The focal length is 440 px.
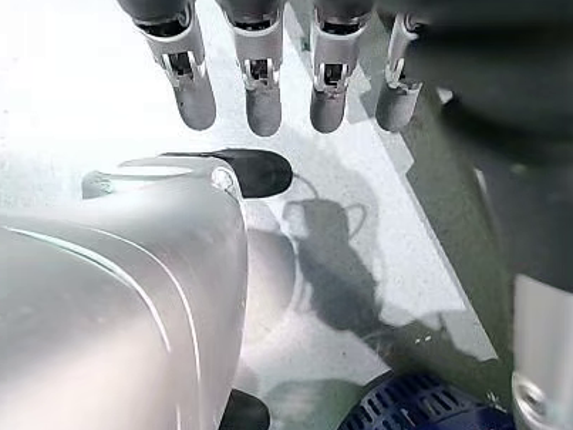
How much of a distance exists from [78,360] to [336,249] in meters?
0.597

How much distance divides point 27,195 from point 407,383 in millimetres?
609

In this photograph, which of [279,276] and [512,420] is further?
[279,276]

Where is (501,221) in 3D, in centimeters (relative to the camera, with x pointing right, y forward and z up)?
(3.2, 6.6, -0.1)

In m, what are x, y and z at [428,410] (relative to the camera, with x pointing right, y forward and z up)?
(0.181, 0.557, -0.250)

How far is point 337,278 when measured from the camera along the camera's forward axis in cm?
67.4

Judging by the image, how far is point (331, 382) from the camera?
0.690 metres

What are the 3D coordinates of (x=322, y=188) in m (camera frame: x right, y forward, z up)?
(0.053, 0.660, 0.038)

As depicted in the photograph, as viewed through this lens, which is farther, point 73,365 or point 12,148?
point 12,148

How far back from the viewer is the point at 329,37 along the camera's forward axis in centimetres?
15.5

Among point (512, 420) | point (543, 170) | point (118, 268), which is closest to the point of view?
point (543, 170)

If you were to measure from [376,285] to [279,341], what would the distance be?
6.73 inches

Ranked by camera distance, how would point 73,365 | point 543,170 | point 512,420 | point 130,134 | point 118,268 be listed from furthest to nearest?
point 130,134, point 512,420, point 118,268, point 73,365, point 543,170

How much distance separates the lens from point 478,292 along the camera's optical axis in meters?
0.706

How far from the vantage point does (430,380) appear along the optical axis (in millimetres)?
655

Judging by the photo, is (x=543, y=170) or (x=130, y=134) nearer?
(x=543, y=170)

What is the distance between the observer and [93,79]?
629mm

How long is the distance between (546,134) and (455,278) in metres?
0.697

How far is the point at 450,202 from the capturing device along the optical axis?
0.687 metres

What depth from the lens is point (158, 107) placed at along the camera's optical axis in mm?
637

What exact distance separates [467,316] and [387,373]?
0.513 feet

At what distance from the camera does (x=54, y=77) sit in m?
0.624

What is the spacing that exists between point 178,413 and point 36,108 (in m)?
0.629
